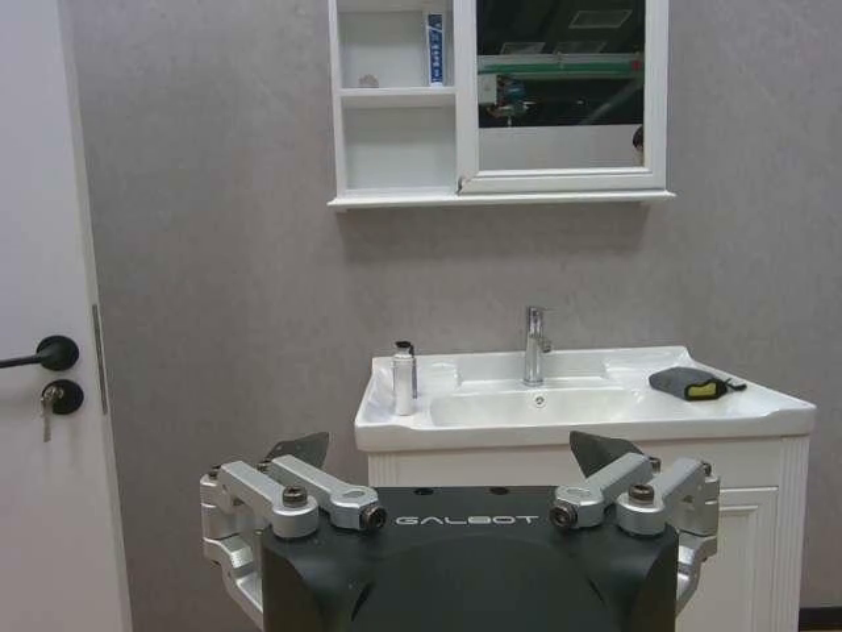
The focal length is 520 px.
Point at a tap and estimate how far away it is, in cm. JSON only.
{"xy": [540, 342], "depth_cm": 124.4}
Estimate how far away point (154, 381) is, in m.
1.317
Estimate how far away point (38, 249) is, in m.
0.730
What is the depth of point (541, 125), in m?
1.193
